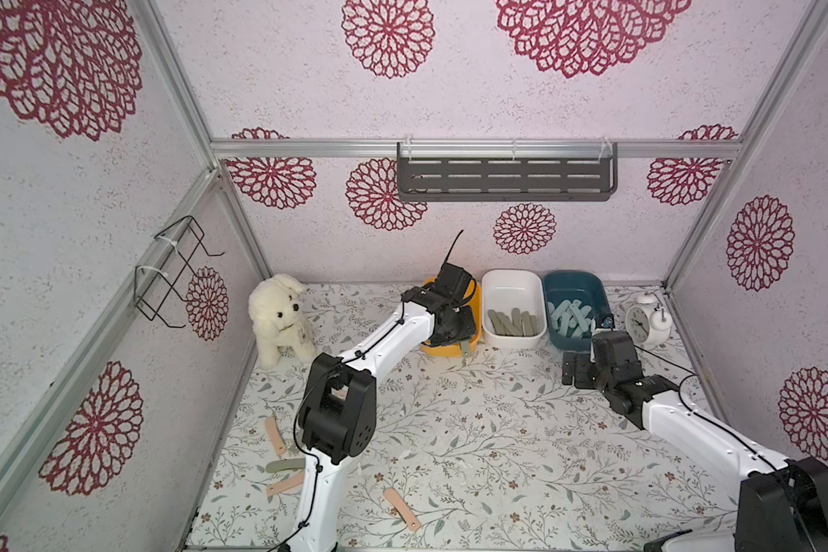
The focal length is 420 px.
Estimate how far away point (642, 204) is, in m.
1.083
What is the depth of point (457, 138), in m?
0.944
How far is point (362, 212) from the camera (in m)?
1.099
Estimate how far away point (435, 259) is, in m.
1.214
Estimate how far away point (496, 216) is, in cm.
111.6
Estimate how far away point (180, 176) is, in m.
0.875
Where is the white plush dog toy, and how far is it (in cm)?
(280, 329), 96.6 cm
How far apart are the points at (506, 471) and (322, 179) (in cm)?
79.9
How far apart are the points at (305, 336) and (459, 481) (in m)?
0.501
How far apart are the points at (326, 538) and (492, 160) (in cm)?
84.1
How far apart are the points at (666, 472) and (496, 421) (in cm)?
36.8
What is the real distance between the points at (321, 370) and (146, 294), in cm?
40.2
